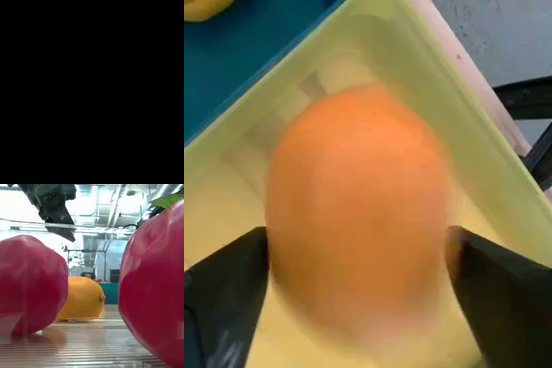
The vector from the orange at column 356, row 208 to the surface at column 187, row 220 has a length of 14.4 cm.
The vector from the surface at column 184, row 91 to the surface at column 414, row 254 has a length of 16.2 cm.
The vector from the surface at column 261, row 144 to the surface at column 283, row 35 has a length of 6.5 cm.
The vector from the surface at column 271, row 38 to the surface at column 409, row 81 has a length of 8.4 cm.
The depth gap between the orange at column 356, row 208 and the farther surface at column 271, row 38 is 9.3 cm.
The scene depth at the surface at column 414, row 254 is 9.8 cm.
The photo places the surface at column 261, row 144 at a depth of 19.6 cm.
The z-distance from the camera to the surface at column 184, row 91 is 17.9 cm.
